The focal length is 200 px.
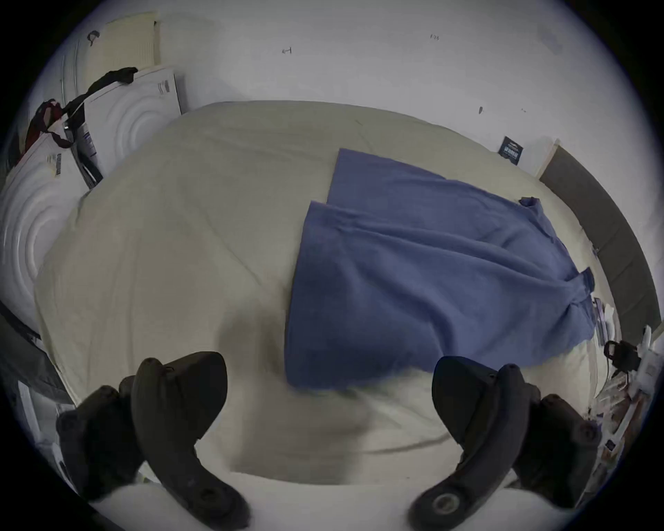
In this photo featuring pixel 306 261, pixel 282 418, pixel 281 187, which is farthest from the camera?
pixel 281 187

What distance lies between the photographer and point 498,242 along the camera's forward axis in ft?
0.747

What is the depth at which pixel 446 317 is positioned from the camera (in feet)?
0.507

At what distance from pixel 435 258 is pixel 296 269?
0.474 ft

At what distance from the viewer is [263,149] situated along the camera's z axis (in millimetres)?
293

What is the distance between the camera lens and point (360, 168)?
0.902 ft

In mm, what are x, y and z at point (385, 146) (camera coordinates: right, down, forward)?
(111, -253, 353)

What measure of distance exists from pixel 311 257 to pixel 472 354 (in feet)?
0.571

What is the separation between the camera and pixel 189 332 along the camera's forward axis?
0.125 metres

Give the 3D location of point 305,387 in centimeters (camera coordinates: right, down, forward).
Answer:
(-1.8, 8.3, 11.7)

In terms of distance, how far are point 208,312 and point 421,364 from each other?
17.5cm

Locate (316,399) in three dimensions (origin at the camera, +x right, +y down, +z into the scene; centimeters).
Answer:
(-1.1, 9.1, 11.3)

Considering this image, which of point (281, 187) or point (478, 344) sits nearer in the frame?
point (478, 344)

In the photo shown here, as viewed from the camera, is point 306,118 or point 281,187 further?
point 306,118

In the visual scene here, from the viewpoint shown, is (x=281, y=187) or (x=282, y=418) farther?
(x=281, y=187)

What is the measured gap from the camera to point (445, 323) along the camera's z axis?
0.151 m

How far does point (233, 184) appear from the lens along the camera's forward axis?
22.9 cm

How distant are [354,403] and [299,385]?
0.132 ft

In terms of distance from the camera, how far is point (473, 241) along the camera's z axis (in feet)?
0.702

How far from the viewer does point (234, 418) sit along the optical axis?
0.320 ft

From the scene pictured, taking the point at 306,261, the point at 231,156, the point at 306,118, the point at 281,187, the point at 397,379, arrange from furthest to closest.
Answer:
1. the point at 306,118
2. the point at 231,156
3. the point at 281,187
4. the point at 306,261
5. the point at 397,379

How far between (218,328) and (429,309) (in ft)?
0.581
